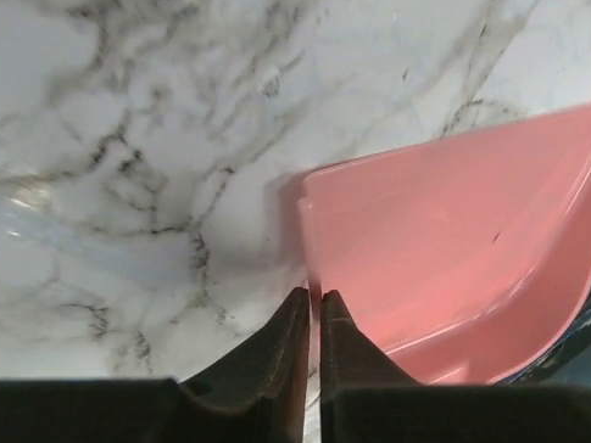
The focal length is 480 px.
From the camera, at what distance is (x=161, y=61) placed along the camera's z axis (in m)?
0.10

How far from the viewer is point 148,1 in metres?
0.09

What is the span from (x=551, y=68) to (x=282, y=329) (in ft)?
0.39

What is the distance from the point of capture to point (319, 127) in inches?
5.03

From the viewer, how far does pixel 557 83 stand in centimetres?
15.4

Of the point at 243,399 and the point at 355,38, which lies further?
the point at 355,38

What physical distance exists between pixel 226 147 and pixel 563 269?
185 millimetres

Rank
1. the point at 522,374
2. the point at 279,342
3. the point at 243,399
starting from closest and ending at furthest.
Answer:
the point at 243,399 → the point at 279,342 → the point at 522,374

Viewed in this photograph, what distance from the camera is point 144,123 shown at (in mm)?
109

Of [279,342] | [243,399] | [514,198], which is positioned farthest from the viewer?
[514,198]

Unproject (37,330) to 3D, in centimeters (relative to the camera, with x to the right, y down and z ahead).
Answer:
(-7.0, 3.0, 13.4)

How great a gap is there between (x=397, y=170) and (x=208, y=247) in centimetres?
6.3

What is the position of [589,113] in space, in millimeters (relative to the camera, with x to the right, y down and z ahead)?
(110, -41, 171)

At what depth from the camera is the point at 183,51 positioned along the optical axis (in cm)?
10.2

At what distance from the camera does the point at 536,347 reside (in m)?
0.23

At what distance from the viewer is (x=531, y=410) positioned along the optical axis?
0.03 metres

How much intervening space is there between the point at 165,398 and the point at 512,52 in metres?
0.14

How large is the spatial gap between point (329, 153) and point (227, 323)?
7.0 centimetres

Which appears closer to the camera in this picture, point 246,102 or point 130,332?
point 246,102

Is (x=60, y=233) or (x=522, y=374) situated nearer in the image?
(x=60, y=233)

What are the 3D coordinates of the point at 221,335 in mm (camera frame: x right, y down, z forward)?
(-26, 40, 168)

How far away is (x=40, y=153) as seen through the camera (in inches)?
4.11
